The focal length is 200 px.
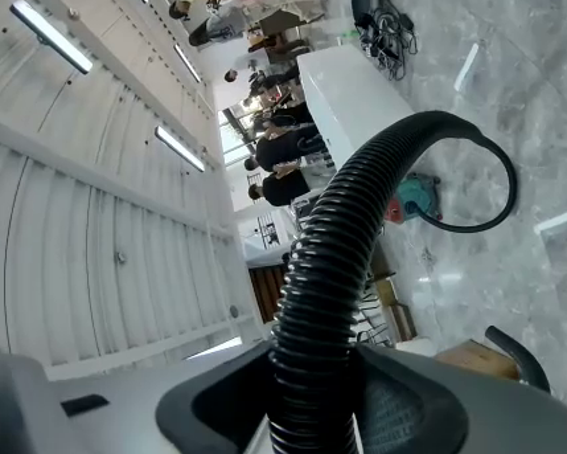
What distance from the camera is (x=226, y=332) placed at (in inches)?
116.14

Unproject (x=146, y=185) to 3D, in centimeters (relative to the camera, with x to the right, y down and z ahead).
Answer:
(-187.8, -57.7, 251.5)

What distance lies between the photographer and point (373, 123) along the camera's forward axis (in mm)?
1223

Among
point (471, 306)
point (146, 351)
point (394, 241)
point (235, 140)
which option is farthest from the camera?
point (235, 140)

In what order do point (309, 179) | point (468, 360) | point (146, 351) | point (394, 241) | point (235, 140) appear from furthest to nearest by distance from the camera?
point (235, 140), point (309, 179), point (394, 241), point (146, 351), point (468, 360)

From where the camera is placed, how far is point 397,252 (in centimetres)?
248.7

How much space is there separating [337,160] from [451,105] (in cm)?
109.4

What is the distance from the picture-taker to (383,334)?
3.554 meters

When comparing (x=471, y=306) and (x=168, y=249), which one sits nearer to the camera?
(x=471, y=306)

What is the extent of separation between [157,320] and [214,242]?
1998 mm

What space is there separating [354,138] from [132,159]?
108.37 inches

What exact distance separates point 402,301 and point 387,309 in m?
0.331

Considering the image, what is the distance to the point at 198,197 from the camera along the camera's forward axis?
379.2 centimetres

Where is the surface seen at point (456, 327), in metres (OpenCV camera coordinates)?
(1.569, 0.907, 1.289)

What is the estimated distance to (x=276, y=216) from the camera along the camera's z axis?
950.7 cm

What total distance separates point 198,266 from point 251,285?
4.336 feet

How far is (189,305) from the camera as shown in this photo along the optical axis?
2.509m

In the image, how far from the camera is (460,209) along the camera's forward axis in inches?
39.79

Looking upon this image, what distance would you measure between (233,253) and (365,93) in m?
3.597

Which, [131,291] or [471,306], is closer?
[471,306]

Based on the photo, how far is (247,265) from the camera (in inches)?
172.63

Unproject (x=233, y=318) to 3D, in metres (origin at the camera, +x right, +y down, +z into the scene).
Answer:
(-0.784, 1.357, 2.834)
